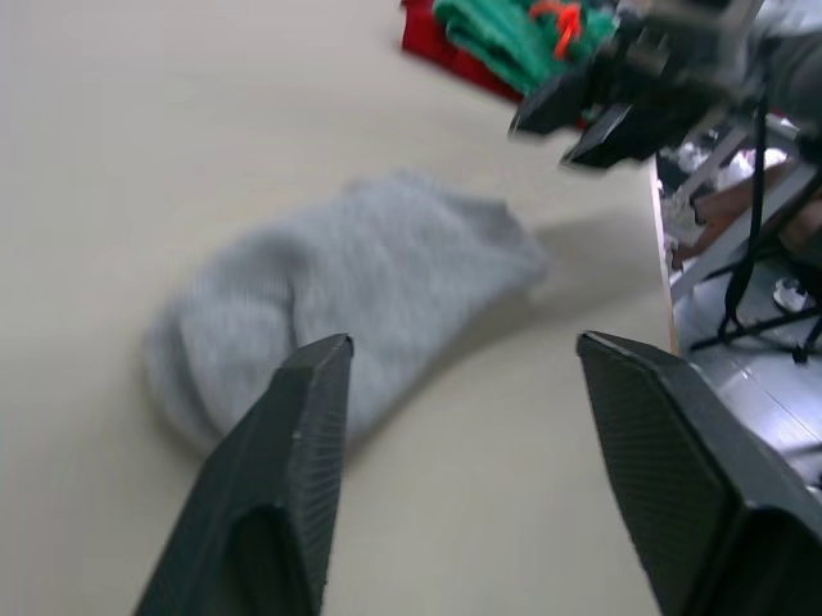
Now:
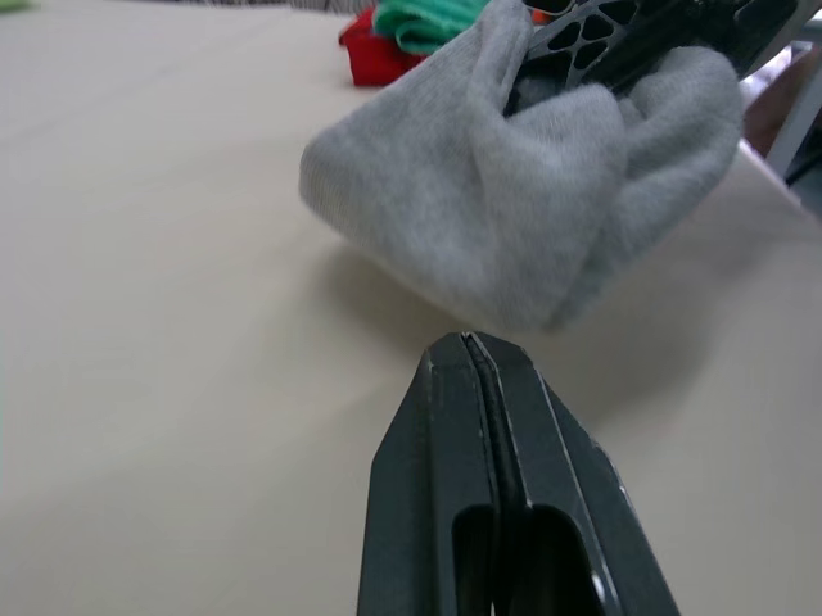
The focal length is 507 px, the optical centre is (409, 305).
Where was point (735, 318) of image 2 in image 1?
[612, 293]
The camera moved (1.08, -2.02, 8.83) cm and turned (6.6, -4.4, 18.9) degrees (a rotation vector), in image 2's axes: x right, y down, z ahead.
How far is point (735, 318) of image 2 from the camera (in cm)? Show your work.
In image 1: (612, 293)
Lens distortion: small
Without the rotation = (612, 293) rotated by (-6.6, 4.4, -18.9) degrees = (651, 277)
Shift in x = 651 - 735 = -84 px
Pixels from centre = 651 - 409 = 242 px
Depth = (focal length * move right - pixels from centre * move ahead) / shift = (507 * 1.08 - 242 * 8.83) / (-84) = (547.56 - 2136.86) / (-84) = -1589.3 / (-84) = 18.9 cm
